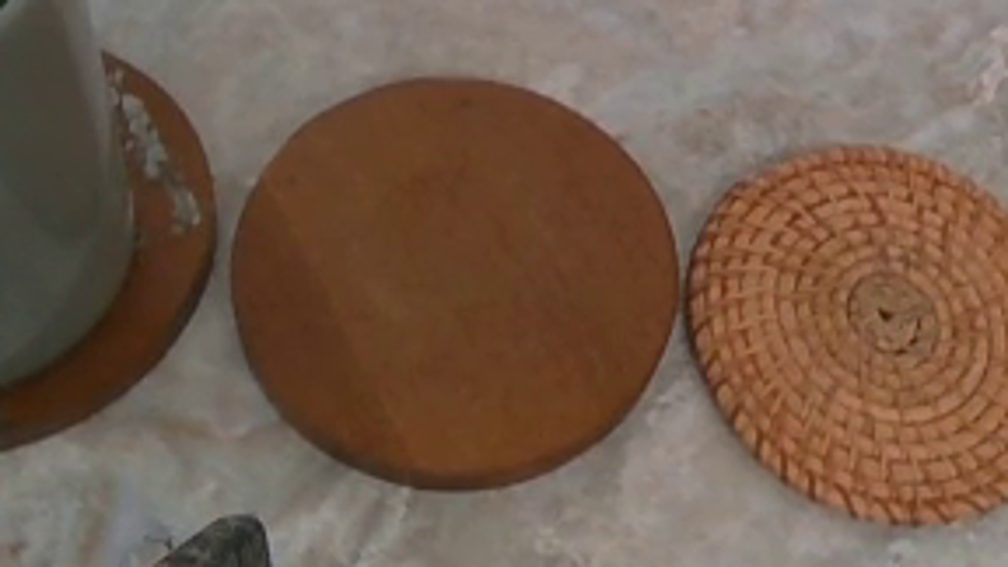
1. The wooden coaster at x=453, y=253 — how wide is it in reality?
106 mm
2. Give the depth of the wooden coaster at x=453, y=253 relative to the camera.
340 mm
3. distance the wooden coaster at x=453, y=253 and the wicker coaster at x=883, y=316
113 mm
4. Where along the depth axis is the wicker coaster at x=883, y=316, counting from the camera?
362 mm
